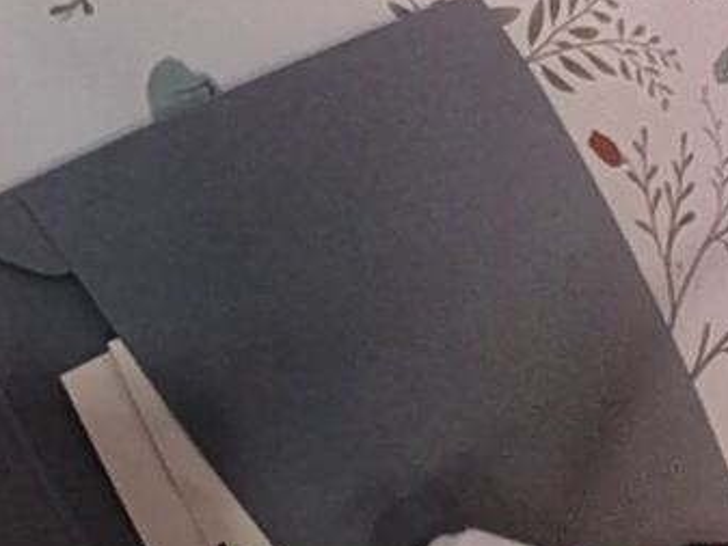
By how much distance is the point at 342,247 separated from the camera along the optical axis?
4.52 inches

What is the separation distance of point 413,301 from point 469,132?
3.4 centimetres

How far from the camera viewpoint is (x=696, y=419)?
0.143 metres

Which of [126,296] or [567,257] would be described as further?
[567,257]

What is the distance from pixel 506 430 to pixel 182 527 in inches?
2.18

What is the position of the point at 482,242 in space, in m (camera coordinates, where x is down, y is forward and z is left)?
(-0.005, 0.126, -0.021)

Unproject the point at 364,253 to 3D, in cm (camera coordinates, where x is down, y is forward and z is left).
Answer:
(-0.3, 11.6, 0.0)

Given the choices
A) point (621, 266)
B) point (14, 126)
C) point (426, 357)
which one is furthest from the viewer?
point (621, 266)

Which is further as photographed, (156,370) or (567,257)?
(567,257)

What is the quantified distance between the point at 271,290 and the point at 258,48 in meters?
0.040

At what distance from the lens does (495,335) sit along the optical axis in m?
0.124

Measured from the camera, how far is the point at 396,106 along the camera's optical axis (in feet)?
0.409

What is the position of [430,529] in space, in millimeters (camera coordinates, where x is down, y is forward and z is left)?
(40, 112, -11)

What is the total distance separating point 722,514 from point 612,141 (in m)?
0.083

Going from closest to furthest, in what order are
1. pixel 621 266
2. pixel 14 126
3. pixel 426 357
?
pixel 14 126, pixel 426 357, pixel 621 266

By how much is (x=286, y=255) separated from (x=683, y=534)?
0.099 metres

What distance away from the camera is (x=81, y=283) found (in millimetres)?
97

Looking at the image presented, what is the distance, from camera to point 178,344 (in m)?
0.101

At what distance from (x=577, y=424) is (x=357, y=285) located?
4.9 cm

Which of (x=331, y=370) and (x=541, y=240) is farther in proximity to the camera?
(x=541, y=240)

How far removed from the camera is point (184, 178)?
0.348ft

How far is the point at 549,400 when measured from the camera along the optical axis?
0.126 m

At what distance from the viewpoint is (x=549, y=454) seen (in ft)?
0.408
